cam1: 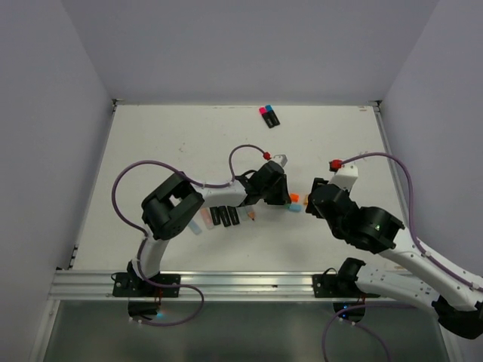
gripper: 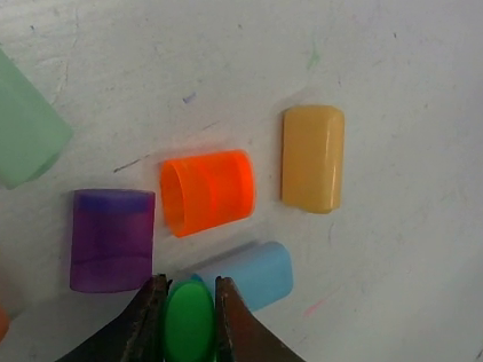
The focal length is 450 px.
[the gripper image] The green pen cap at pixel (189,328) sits 128 millimetres from the camera.
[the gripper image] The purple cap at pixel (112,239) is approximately 25 millimetres in width.
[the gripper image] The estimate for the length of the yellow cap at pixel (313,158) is 42 millimetres.
